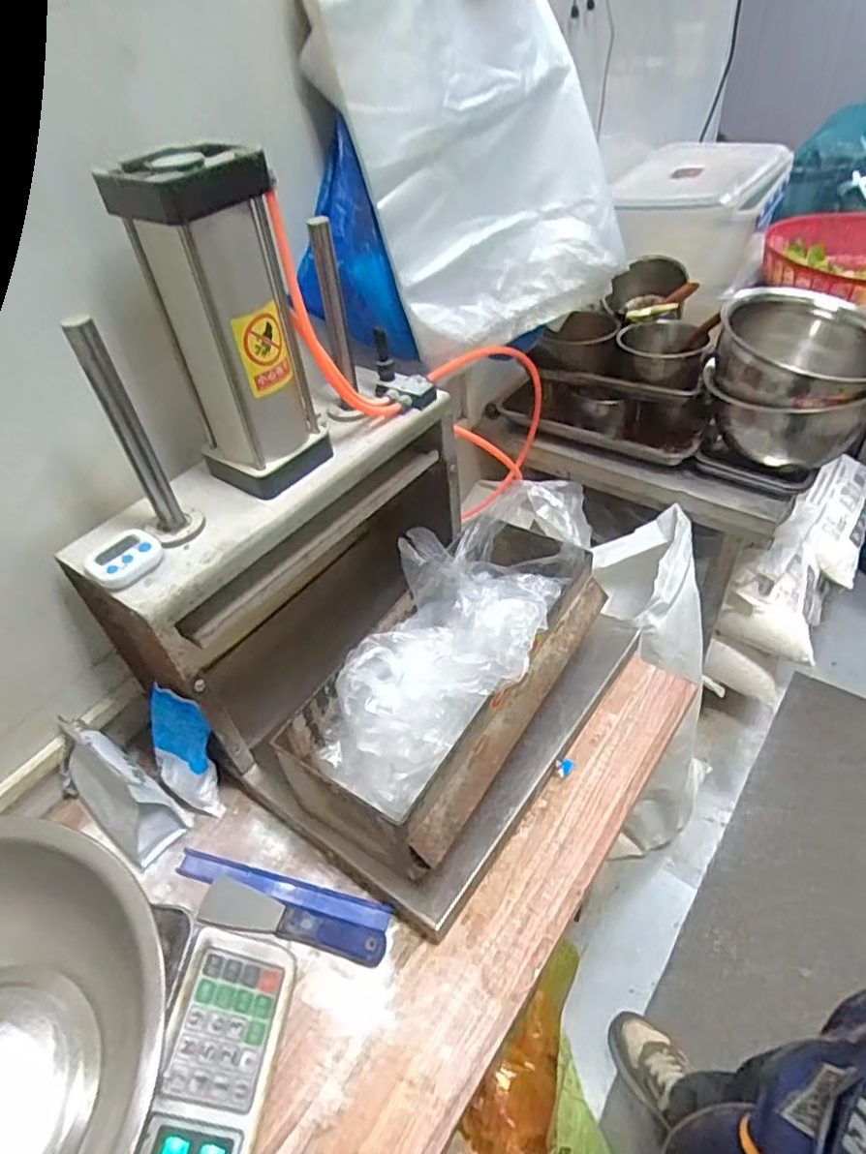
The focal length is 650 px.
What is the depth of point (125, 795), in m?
0.76
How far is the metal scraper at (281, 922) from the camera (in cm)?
70.8
